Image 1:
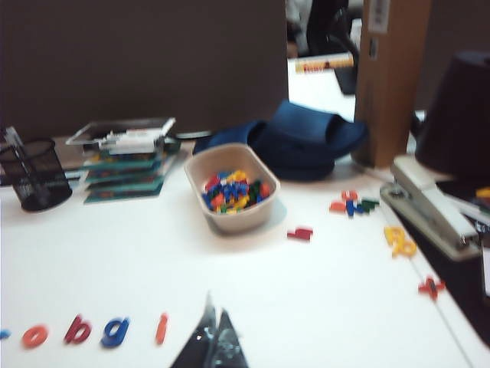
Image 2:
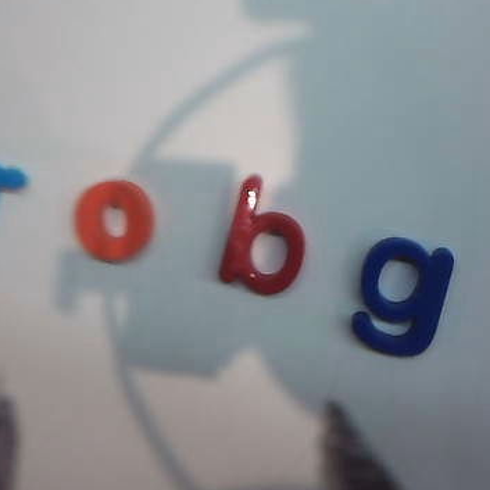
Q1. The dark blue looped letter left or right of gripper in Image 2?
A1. Right

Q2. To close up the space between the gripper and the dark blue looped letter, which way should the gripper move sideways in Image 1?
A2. Left

